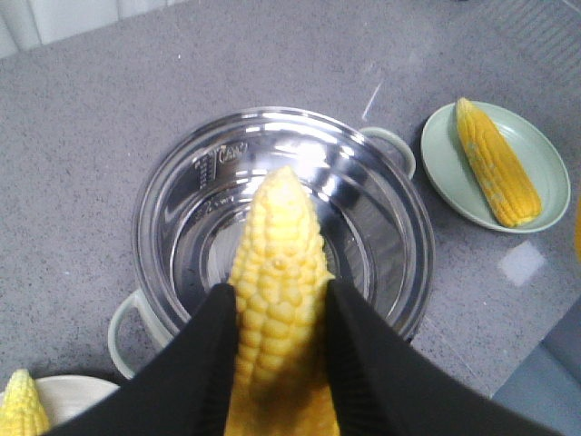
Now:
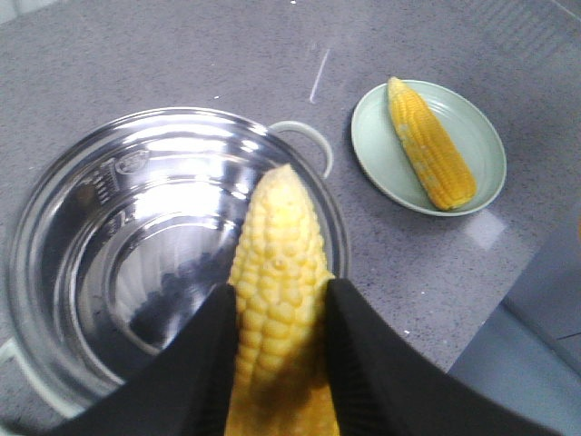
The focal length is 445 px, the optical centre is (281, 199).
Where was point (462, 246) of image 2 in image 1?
[524, 263]
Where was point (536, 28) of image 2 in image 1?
out of view
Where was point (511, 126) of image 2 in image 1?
[573, 154]
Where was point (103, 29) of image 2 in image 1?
[193, 37]
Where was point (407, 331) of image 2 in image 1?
[468, 338]
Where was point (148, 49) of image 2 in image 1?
[232, 58]
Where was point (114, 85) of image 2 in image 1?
[201, 88]
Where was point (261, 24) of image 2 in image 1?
[336, 42]
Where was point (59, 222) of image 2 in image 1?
[172, 197]
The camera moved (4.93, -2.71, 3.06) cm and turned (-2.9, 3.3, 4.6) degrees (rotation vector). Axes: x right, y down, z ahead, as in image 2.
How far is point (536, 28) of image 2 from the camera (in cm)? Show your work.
In image 1: out of view, so can't triangulate
Depth ≈ 71.9 cm
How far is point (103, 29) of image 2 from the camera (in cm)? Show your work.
In image 1: (193, 37)
Lens distortion: small
With the camera's turn undone = (193, 37) rotated by (2.9, -3.3, -4.6) degrees = (150, 17)
Parallax in x = 150 - 103 = 47 px
Pixels from centre = 150 - 281 = -131 px
Depth = (focal length × move right - pixels from centre × move ahead) / parallax = (445 × 4.93 - (-131) × 3.06) / 47 = (2193.85 - (-400.86)) / 47 = 2594.71 / 47 = 55.2 cm
